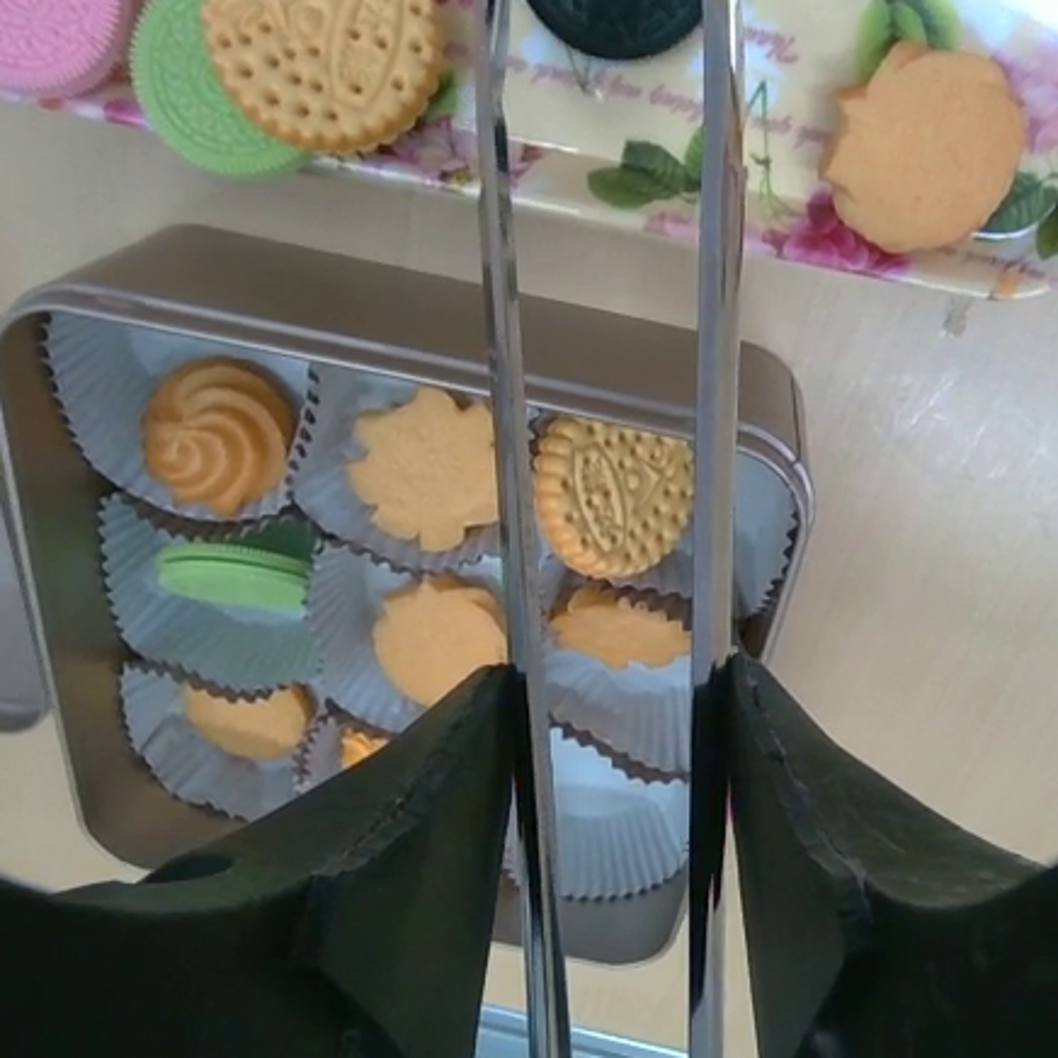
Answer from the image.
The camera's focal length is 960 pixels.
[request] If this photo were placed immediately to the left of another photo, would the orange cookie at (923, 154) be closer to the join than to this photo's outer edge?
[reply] yes
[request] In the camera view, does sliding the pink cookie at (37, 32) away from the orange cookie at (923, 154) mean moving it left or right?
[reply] left
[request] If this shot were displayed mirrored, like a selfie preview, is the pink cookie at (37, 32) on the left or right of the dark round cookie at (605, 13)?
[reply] right
